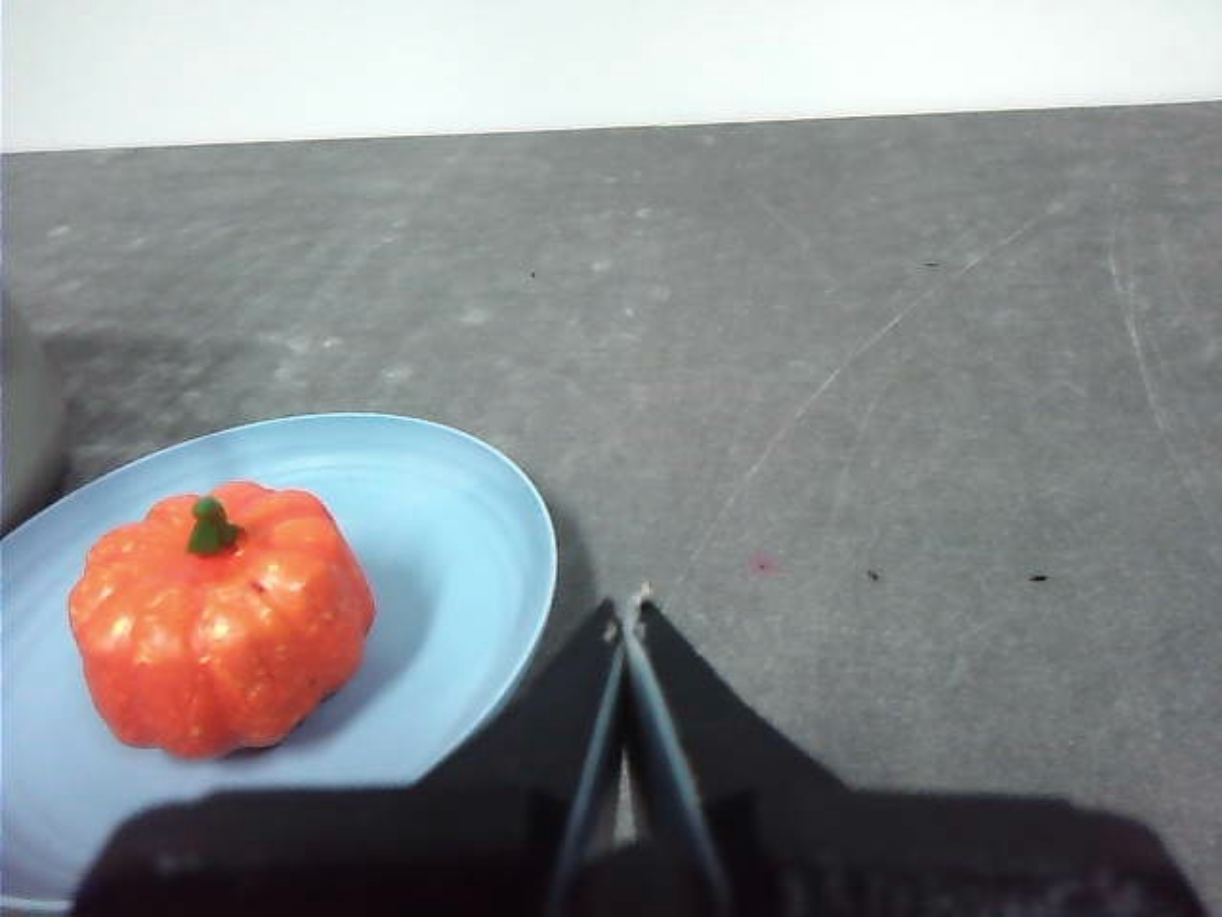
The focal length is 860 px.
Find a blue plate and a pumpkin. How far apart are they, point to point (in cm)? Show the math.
Blue plate: pixel (447, 526), depth ≈ 32.0 cm
Pumpkin: pixel (222, 610), depth ≈ 22.4 cm
Difference across the image ≈ 4.0 cm
Depth difference = 32.0 − 22.4 = 9.6 cm
Straight-line distance = √(difference across the image² + depth difference²) = √(4.0² + 9.6²) = 10.4 cm
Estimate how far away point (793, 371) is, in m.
0.397
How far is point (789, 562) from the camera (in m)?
0.299
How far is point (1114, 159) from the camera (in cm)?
57.9
